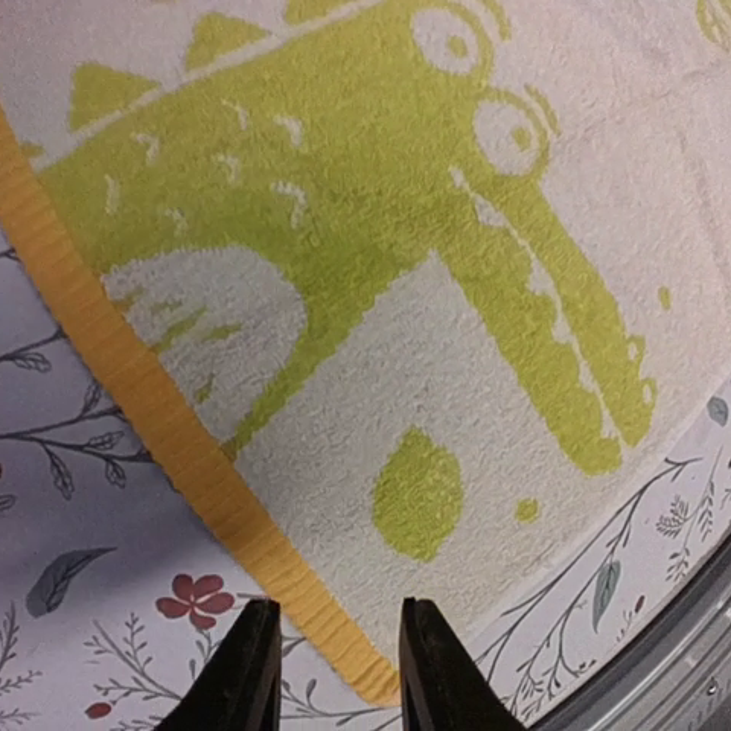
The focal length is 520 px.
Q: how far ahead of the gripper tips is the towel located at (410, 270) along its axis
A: Still 7.1 cm.
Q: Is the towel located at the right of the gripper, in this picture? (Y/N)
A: Y
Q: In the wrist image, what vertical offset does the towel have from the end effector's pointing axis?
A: Nudge it 5.0 cm up.
